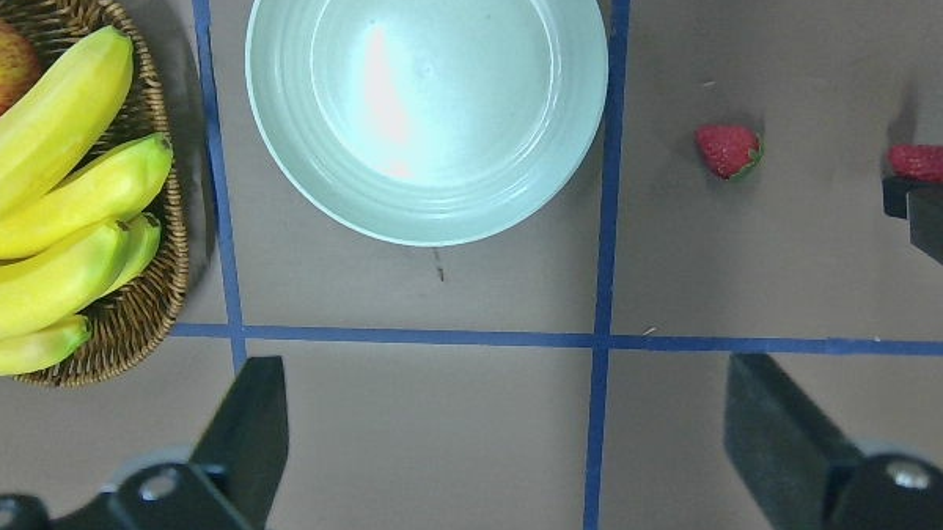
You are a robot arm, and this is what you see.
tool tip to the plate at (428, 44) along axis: 27.3 centimetres
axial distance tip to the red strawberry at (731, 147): 24.8 centimetres
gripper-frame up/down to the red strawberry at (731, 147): Up: 1.3 centimetres
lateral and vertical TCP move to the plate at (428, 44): Left: 3.1 centimetres, up: 6.6 centimetres
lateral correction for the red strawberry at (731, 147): Right
